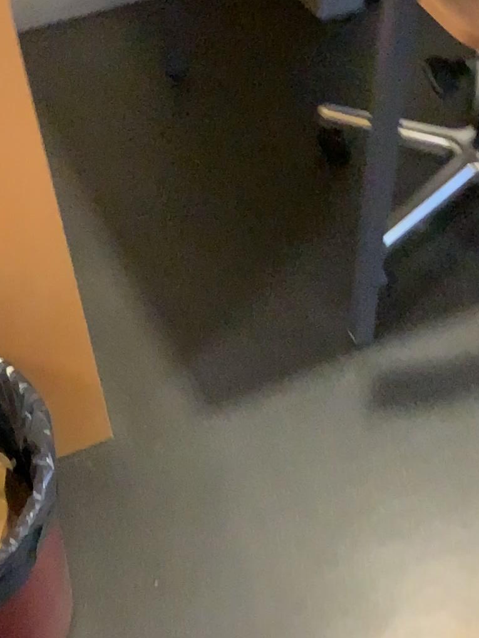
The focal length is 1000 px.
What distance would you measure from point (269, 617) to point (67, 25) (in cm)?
135

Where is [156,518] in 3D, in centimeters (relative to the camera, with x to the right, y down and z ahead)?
(-11, 28, 138)

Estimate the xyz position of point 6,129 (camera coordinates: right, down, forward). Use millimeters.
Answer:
(-232, -189, 1006)

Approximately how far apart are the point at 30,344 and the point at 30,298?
8 cm

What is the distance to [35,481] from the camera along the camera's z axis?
1.05 meters

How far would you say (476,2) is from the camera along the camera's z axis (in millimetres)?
1339

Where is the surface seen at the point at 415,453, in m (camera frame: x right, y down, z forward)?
(0.25, 0.19, 1.43)

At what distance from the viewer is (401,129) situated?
5.70 ft

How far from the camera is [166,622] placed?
4.20 ft

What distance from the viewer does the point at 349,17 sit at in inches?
82.8

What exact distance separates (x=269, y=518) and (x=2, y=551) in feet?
1.50

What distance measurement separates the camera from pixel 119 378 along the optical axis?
154 cm

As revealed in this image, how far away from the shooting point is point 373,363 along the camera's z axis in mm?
1537

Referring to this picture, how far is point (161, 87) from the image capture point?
78.2 inches

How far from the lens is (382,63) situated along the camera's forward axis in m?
1.20
